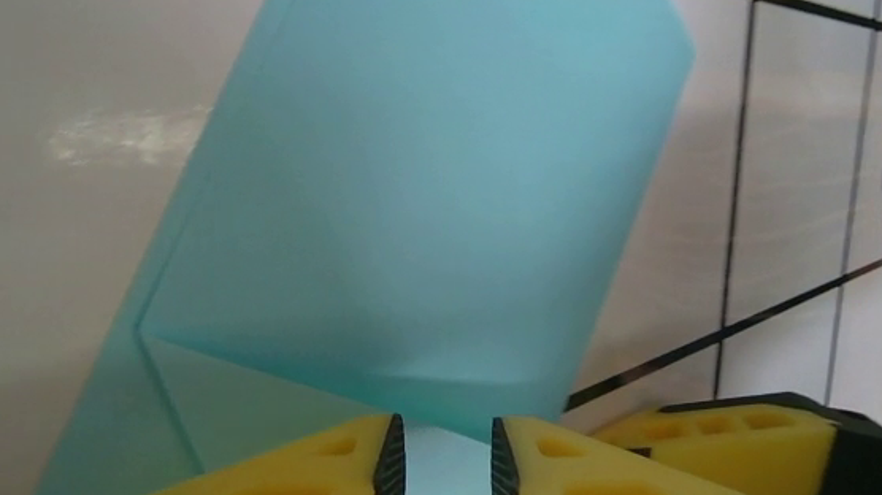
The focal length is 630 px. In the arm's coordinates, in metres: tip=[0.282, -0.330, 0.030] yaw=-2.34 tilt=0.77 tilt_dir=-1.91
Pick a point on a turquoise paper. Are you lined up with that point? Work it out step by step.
Turquoise paper: at (395, 227)
Where the gripper would land if lowered straight down: (370, 396)
Error right in the picture ≈ 0.005 m
Error up in the picture ≈ 0.029 m
Picture right, in the arm's axes = (cos(yaw), sin(yaw)) = (cos(-2.34), sin(-2.34)) = (-0.696, -0.718)
Picture up, in the arm's axes = (-sin(yaw), cos(yaw)) = (0.718, -0.696)
Move = error right * picture right + error up * picture up = 0.005 * (-0.696, -0.718) + 0.029 * (0.718, -0.696) = (0.017, -0.024) m
New position = tip + move = (0.282, -0.330) + (0.017, -0.024) = (0.299, -0.354) m
Distance to move = sqrt(0.017^2 + (-0.024)^2) = 0.029 m
Lined up (within 0.02 m)? 0.029 >= 0.02, so no
